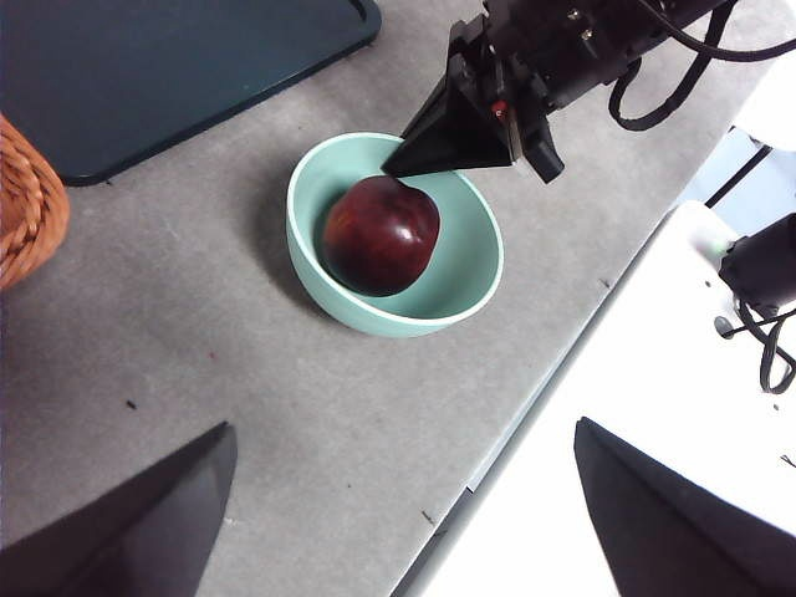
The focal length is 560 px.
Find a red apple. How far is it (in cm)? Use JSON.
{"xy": [382, 226], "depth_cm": 28.6}
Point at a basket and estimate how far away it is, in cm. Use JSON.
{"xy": [34, 204], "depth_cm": 22.5}
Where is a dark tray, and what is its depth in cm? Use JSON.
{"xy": [108, 81], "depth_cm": 32.1}
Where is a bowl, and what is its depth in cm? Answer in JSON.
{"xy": [460, 279], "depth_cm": 32.6}
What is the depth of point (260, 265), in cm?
31.9
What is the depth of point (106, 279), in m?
0.285
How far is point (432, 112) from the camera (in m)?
0.314
